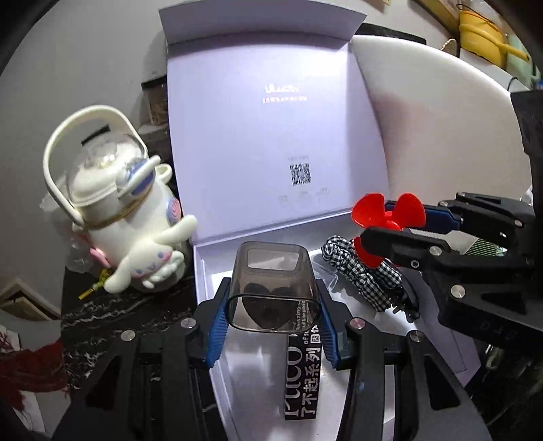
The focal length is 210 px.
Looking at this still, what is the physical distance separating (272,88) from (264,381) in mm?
275

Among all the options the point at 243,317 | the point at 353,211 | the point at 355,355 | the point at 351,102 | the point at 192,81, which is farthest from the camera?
the point at 351,102

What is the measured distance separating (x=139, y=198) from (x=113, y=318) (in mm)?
169

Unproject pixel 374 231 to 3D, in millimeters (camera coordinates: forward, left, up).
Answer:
(109, -59, -1)

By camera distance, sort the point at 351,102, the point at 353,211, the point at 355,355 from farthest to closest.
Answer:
the point at 351,102 → the point at 353,211 → the point at 355,355

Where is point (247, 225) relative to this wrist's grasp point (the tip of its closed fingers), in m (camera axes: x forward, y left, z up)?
(0.058, 0.020, 0.039)

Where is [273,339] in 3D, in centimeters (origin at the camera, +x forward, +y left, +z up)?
(17.7, -0.3, -10.4)

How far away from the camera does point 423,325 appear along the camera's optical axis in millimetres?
172

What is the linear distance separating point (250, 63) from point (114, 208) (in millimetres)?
183

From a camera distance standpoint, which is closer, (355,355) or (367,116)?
(355,355)

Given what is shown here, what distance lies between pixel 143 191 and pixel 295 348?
0.159 metres

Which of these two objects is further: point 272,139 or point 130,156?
point 272,139

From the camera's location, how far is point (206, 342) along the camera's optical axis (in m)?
0.070

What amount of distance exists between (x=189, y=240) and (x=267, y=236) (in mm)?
74

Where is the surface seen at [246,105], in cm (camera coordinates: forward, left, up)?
(16.8, 2.3, 11.5)

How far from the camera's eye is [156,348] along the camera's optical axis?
0.207 feet

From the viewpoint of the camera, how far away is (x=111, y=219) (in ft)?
0.394

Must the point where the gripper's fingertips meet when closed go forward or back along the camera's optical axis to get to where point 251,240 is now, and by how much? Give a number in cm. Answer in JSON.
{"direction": "forward", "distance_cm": 6.6}

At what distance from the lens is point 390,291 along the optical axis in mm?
187

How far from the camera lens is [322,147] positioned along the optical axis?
189mm

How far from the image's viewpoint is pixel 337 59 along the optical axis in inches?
6.91

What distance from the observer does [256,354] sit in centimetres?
16.8

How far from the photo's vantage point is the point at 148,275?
5.86 inches

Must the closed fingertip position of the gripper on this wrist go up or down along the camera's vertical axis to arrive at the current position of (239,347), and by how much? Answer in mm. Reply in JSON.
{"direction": "down", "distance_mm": 76}

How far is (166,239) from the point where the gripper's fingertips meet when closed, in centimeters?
8.8

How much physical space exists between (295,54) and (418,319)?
0.326 m

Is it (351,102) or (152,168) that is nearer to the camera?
(152,168)
